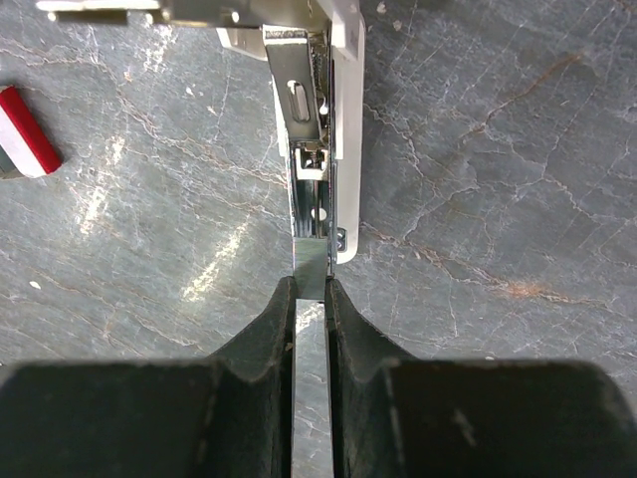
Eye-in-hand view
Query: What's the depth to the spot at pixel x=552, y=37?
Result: Somewhere near 11.8 cm.
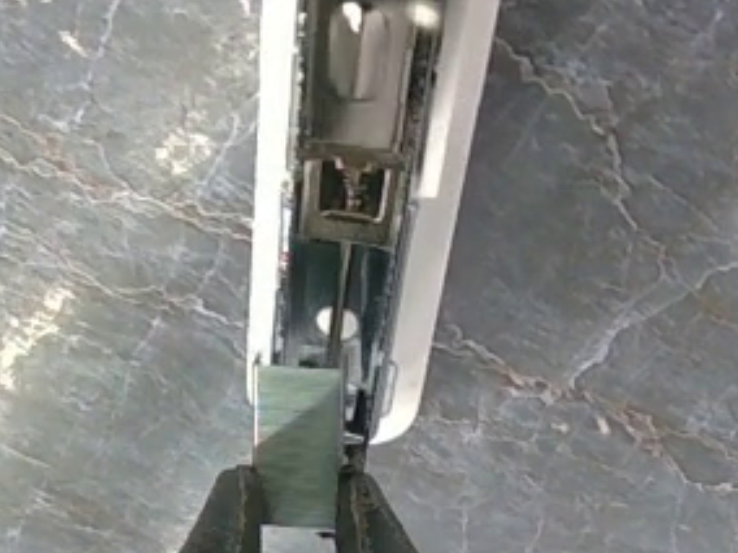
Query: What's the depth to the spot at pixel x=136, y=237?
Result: Somewhere near 16.8 cm.
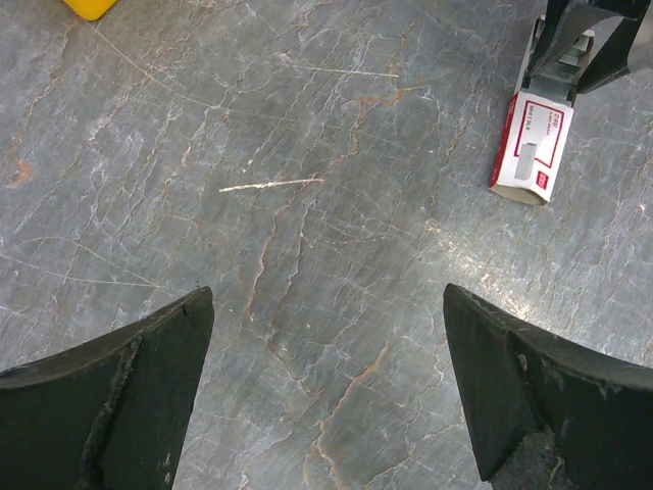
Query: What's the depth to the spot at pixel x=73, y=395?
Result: Somewhere near 7.0 cm.
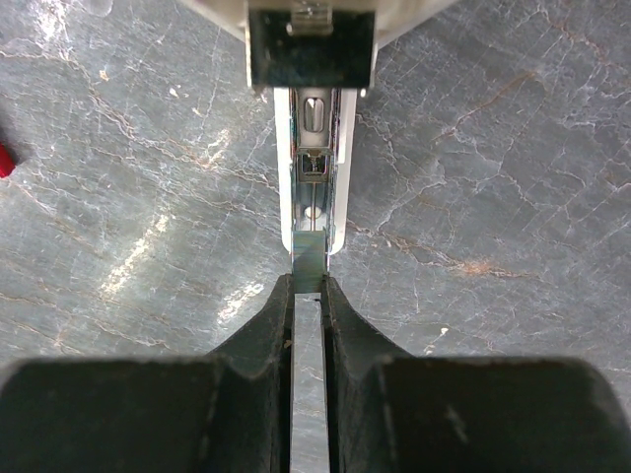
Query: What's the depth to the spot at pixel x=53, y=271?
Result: Somewhere near 21.3 cm.
